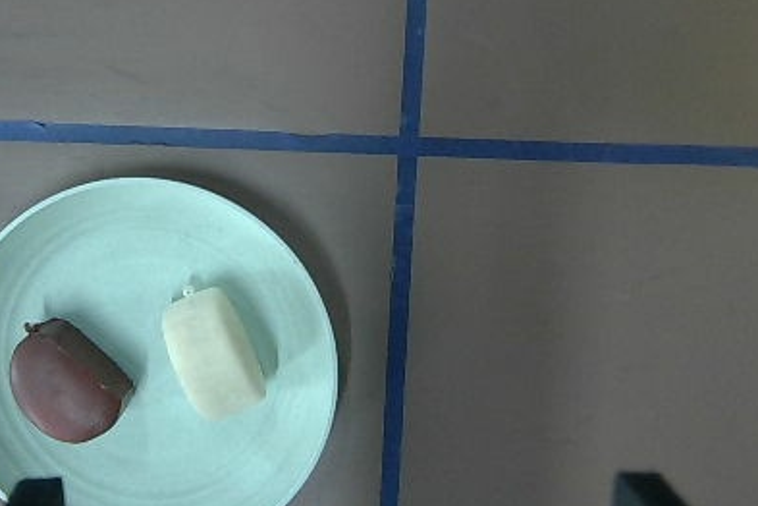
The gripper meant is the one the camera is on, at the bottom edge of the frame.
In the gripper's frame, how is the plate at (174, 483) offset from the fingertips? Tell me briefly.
It's 6.1 cm left, 14.2 cm down and 31.0 cm forward.
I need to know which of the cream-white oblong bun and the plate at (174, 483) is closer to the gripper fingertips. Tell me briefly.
the cream-white oblong bun
